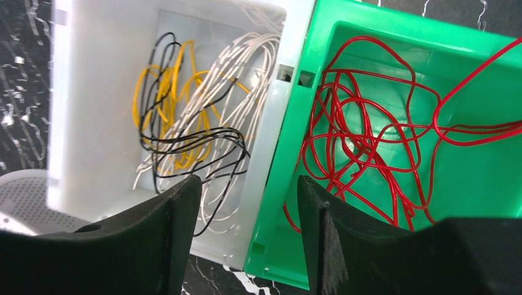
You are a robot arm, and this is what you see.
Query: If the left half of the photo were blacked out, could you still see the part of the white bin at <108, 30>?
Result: no
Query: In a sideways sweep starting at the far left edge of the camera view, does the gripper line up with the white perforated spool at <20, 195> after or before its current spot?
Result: before
